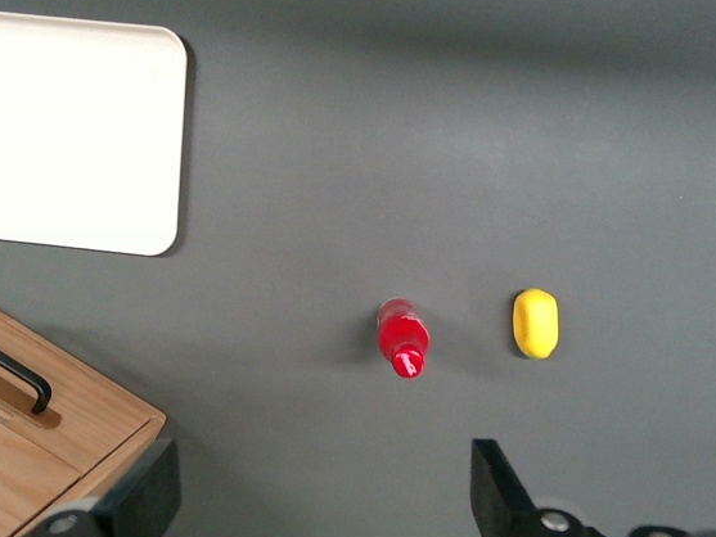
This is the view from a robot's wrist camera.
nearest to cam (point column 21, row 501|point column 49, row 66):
point column 21, row 501
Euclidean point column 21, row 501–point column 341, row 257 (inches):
16
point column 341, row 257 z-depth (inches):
24
